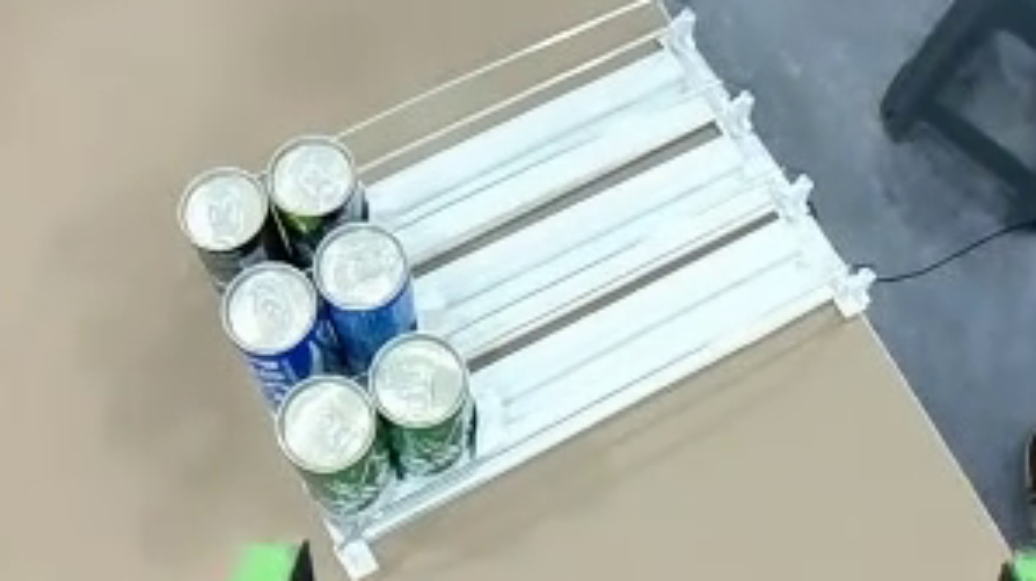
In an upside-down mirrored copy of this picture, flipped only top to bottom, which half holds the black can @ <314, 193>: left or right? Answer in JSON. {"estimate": "left"}
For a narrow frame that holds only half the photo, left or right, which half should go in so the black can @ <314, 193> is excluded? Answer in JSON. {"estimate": "right"}
